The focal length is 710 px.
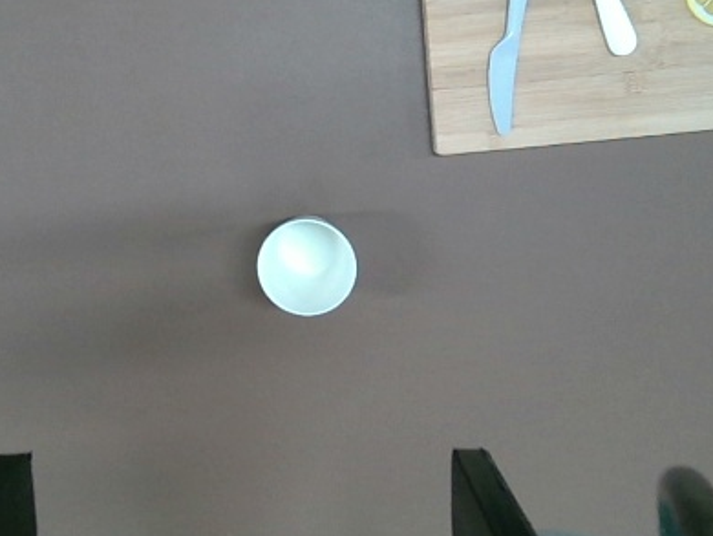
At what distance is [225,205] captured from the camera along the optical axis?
0.616 metres

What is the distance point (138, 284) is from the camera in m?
0.627

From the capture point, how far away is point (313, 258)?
603 millimetres

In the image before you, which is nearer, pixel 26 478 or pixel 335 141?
pixel 26 478

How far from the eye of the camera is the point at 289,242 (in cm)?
59.9

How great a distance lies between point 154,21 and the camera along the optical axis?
0.576m

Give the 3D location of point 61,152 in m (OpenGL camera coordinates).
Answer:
(-0.260, 0.101, -0.596)

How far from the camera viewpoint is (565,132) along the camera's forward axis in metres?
0.608

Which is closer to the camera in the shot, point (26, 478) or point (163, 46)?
point (26, 478)

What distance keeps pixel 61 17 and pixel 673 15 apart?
1.695 ft

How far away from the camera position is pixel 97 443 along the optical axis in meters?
0.658

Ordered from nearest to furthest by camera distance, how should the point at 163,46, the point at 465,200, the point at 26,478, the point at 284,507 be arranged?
the point at 26,478, the point at 163,46, the point at 465,200, the point at 284,507

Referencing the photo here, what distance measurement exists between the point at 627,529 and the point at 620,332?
0.193 meters

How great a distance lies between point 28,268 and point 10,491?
53.5 cm

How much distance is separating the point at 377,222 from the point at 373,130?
8.0cm

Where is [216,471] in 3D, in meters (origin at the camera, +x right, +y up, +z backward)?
(-0.132, -0.189, -0.672)

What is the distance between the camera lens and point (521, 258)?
64.3cm

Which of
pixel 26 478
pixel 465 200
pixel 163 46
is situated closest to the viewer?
pixel 26 478

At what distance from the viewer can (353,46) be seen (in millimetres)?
592

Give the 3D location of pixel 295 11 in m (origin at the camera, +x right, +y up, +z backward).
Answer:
(-0.052, 0.218, -0.583)

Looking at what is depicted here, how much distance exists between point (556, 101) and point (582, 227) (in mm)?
115

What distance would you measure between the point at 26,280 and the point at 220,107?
238mm
